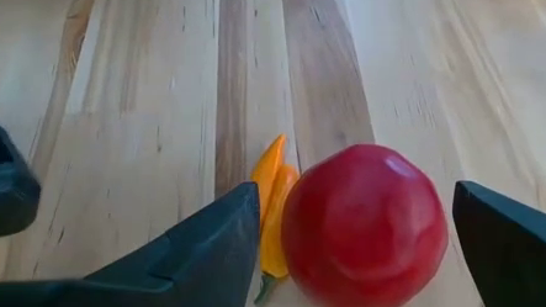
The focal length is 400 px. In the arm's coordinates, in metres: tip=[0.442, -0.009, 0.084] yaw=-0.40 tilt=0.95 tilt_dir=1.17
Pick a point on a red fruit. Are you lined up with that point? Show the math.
Red fruit: at (365, 229)
Spot straight below the gripper: (356, 241)
Offset right in the image ≈ 0.003 m
Offset up in the image ≈ 0.004 m
Image right, in the arm's axes = (cos(yaw), sin(yaw)) = (cos(-0.40), sin(-0.40)) = (0.921, -0.389)
Image up, in the arm's axes = (-sin(yaw), cos(yaw)) = (0.389, 0.921)
Move = offset right · image right + offset up · image up = 0.003 · (0.921, -0.389) + 0.004 · (0.389, 0.921) = (0.004, 0.003) m
Goal = tip + move = (0.442, -0.009) + (0.004, 0.003) = (0.446, -0.006) m
Distance to move = √(0.004² + 0.003²) = 0.005 m
Lined up (within 0.02 m)? 0.005 < 0.02, so yes
